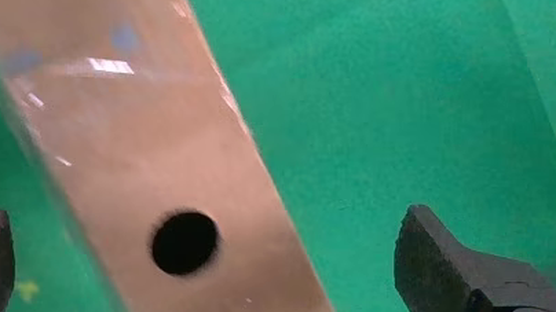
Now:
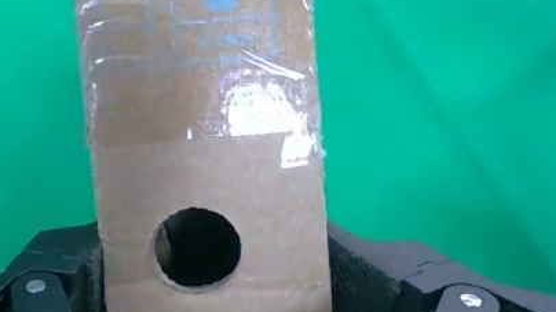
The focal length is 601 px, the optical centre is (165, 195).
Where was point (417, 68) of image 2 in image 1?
out of view
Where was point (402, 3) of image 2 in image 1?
out of view
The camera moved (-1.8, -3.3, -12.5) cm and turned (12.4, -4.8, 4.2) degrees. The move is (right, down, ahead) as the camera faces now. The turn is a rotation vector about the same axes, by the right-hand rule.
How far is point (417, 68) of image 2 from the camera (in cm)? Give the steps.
Match in image 1: out of view, so can't triangulate
Estimated depth ≈ 58.0 cm
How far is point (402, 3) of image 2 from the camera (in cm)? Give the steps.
Match in image 1: out of view, so can't triangulate
Estimated depth ≈ 58.5 cm
